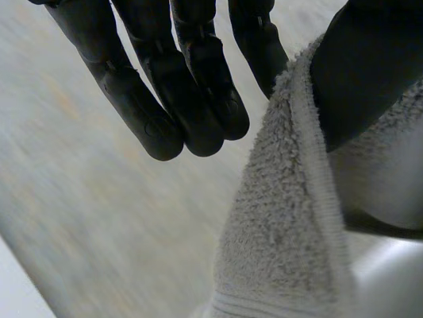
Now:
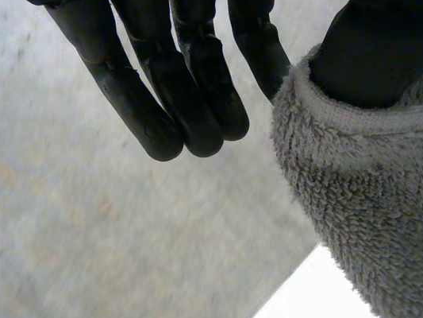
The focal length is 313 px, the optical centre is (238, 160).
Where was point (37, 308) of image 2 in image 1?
[76, 255]
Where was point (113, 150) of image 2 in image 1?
hidden
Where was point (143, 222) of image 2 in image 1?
[193, 175]
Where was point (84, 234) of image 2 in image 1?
[129, 181]
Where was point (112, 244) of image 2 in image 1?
[157, 195]
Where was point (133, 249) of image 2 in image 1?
[180, 203]
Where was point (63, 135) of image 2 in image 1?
hidden
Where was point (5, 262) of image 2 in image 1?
[49, 202]
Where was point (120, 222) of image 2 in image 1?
[168, 172]
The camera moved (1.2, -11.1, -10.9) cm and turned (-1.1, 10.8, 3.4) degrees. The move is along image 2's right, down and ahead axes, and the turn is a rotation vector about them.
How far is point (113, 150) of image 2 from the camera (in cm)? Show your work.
In image 1: hidden, so can't triangulate
Estimated depth ≈ 68.8 cm
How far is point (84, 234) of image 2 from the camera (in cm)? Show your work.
In image 1: (129, 181)
Lens distortion: small
Without the rotation = (129, 181) rotated by (1.1, -10.8, -3.4) degrees = (59, 185)
Shift in y = 185 − 234 = -49 px
Pixels from centre = 185 − 160 = 25 px
Depth = (focal length × move down − pixels from centre × move ahead) / shift = (313 × (-11.1) − 25 × (-10.9)) / (-49) = (-3474.3 − (-272.5)) / (-49) = -3201.8 / (-49) = 65.3 cm
